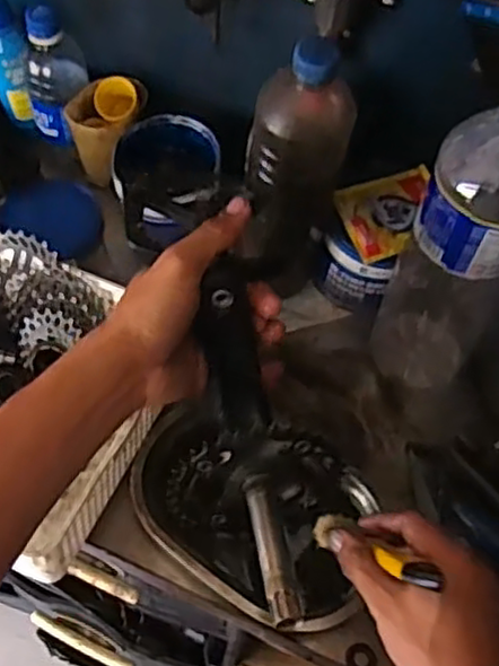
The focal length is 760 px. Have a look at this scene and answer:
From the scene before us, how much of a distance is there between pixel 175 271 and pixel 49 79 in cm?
38.5

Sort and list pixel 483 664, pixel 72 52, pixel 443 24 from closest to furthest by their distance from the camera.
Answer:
pixel 483 664, pixel 443 24, pixel 72 52

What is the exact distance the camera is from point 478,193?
1.713ft

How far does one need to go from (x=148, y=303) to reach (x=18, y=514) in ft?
0.48

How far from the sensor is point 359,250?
0.68 meters

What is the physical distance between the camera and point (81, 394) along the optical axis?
1.432 feet

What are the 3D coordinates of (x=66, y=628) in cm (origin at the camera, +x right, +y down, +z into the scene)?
(-21.8, 35.2, 86.1)

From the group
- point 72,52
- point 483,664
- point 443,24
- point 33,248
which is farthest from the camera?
point 72,52

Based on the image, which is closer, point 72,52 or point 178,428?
point 178,428

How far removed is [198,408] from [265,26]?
1.052ft

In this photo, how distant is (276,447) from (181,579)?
14.3 centimetres

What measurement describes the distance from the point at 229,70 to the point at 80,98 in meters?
0.15

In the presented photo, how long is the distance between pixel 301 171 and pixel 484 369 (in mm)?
243

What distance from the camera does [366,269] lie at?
68.8 centimetres

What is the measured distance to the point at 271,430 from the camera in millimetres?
542

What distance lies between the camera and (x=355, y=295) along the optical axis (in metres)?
0.72

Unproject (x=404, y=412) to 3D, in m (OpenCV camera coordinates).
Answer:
(0.142, 0.075, 0.708)

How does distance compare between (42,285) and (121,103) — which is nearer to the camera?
(42,285)

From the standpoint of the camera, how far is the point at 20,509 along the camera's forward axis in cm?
39.9

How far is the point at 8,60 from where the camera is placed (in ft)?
2.46

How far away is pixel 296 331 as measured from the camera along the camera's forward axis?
2.453 feet

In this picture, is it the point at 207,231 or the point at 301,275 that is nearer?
the point at 207,231

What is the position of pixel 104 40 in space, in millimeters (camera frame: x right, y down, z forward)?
(-140, -277, 753)
